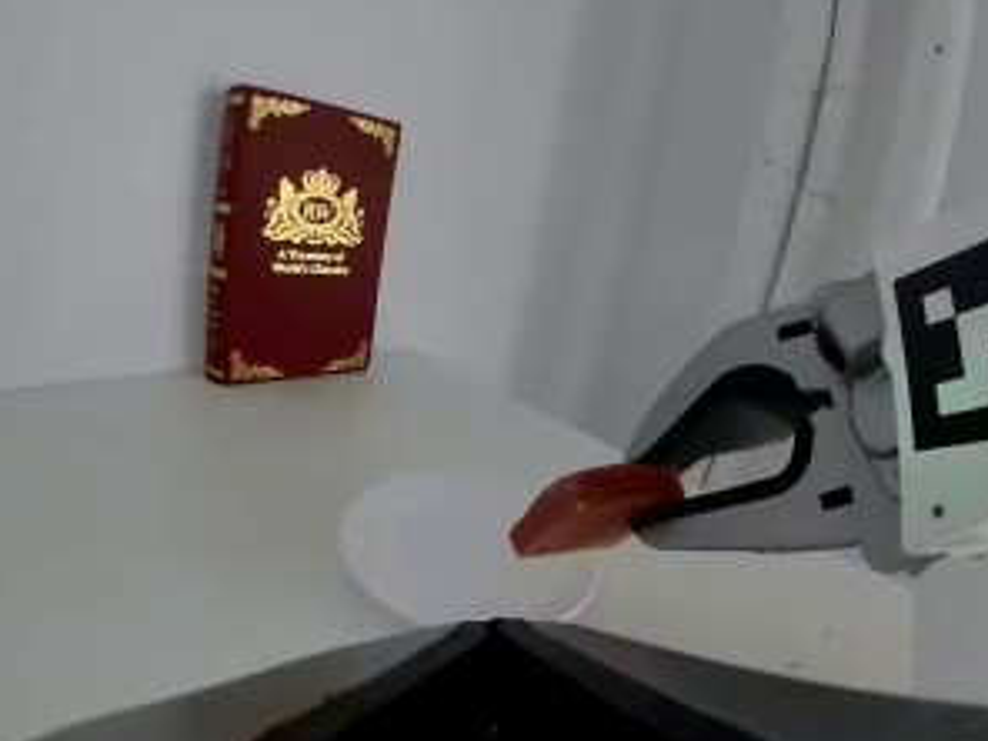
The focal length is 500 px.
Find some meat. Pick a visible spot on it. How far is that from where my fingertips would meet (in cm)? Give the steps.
Where the fingertips would meet: at (509, 591), depth ≈ 11.0 cm
Meat: at (599, 505), depth ≈ 19.3 cm
Ahead = object depth − fingertip depth = 19.3 − 11.0 = 8.3 cm
Right of the fingertips ≈ 4.1 cm
Down from the fingertips ≈ 0.5 cm
Straight-line distance = √(ahead² + right² + down²) = √(8.3² + 4.1² + 0.5²) = 9.3 cm
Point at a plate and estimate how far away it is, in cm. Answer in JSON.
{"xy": [428, 545], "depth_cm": 28.8}
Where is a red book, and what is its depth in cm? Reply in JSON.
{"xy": [302, 235], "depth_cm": 46.2}
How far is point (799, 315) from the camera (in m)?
0.18
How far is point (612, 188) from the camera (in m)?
0.89
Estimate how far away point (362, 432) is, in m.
0.42
